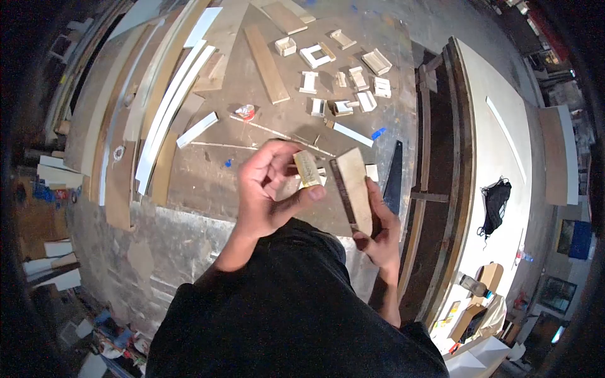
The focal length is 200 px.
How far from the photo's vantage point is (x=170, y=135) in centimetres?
60.0

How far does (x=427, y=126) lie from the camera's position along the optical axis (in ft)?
4.211

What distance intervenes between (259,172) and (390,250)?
231 millimetres

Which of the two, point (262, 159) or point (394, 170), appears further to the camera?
point (394, 170)

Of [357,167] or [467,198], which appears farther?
[467,198]

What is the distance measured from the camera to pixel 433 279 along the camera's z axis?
35.71 inches

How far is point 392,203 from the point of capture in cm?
68.6

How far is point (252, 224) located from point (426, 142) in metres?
1.541

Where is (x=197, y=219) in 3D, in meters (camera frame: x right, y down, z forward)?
(-0.813, 0.232, 1.274)

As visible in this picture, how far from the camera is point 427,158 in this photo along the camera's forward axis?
50.47 inches

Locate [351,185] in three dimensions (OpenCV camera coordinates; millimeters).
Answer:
(62, -4, 265)

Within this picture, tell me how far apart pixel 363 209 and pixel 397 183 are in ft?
1.590

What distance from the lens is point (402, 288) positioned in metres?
1.283

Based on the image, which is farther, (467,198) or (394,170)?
(467,198)

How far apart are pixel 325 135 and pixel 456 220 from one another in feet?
2.789

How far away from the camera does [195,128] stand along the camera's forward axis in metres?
0.617

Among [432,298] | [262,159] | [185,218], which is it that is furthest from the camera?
[185,218]

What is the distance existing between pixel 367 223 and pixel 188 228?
1.434m

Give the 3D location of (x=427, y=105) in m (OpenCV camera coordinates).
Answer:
(0.976, -0.669, 1.244)

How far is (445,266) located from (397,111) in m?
0.867

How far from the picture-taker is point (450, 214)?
90.0 centimetres

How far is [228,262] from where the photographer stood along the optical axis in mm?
263

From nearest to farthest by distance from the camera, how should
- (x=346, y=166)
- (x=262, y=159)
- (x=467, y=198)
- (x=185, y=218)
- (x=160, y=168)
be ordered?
1. (x=262, y=159)
2. (x=346, y=166)
3. (x=160, y=168)
4. (x=467, y=198)
5. (x=185, y=218)
